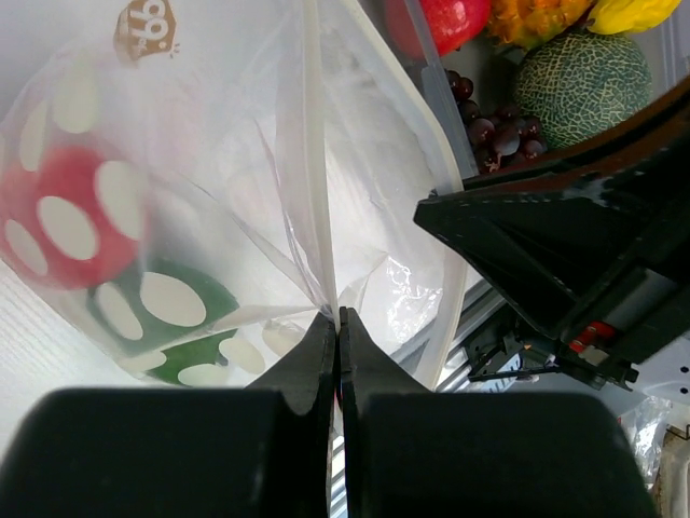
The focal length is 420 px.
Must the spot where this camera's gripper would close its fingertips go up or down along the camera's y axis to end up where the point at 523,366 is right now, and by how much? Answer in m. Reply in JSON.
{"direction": "down", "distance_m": 0.118}

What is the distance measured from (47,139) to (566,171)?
289mm

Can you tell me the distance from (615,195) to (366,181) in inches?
10.77

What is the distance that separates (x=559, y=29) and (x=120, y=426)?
16.94 inches

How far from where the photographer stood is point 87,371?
306mm

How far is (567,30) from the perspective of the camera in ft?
1.188

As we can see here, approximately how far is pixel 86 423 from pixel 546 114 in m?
0.420

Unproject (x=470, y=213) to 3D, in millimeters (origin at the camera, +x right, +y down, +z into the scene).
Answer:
(51, -20, 172)

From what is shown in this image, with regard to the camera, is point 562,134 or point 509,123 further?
point 562,134

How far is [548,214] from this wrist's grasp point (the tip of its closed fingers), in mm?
83

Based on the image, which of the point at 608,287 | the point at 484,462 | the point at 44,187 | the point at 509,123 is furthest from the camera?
the point at 509,123

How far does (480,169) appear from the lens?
1.110 feet

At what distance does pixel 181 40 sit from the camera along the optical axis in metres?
0.287

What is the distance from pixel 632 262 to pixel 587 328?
0.108ft

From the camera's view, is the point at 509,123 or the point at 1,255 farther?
the point at 509,123

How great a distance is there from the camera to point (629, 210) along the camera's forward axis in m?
0.127

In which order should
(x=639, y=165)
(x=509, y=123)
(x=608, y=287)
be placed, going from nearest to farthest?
(x=639, y=165) < (x=608, y=287) < (x=509, y=123)

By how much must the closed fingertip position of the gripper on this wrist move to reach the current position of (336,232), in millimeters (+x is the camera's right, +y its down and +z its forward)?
(-7, -47, 235)

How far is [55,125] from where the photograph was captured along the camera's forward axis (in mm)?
259

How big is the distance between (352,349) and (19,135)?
273mm

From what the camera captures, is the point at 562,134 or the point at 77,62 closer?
the point at 77,62

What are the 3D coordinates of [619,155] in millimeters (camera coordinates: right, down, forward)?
(85, -33, 129)

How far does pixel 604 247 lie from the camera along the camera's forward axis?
0.144 m

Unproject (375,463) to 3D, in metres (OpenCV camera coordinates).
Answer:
(0.002, 0.016, 0.034)

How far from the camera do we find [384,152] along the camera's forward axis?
0.387m

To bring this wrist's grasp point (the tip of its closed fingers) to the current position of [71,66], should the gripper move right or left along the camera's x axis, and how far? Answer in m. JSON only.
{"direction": "left", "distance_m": 0.171}

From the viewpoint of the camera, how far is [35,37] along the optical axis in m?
0.252
